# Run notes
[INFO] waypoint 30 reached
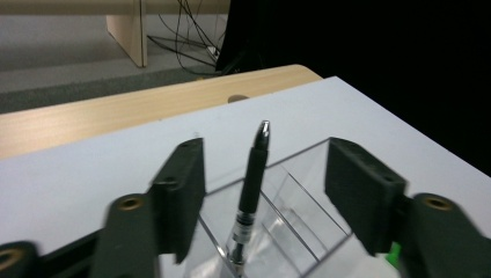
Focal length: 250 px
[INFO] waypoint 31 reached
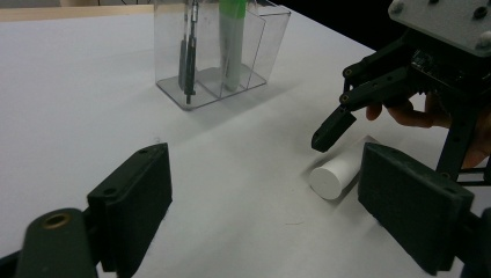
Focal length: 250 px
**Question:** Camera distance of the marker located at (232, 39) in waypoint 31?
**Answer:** 22.3 cm

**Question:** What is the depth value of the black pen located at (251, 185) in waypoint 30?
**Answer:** 14.4 cm

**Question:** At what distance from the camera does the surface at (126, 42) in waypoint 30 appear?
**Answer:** 169.4 cm

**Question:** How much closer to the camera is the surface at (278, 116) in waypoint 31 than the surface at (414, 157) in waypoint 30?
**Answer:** 12.1 cm

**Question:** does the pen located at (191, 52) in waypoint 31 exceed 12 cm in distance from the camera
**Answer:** yes

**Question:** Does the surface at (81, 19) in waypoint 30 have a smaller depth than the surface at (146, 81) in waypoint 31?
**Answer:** no

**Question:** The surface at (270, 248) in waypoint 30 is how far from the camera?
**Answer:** 23.1 cm

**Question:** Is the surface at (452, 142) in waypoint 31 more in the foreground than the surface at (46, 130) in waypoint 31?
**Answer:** yes

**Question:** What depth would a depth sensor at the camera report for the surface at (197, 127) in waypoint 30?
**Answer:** 33.1 cm

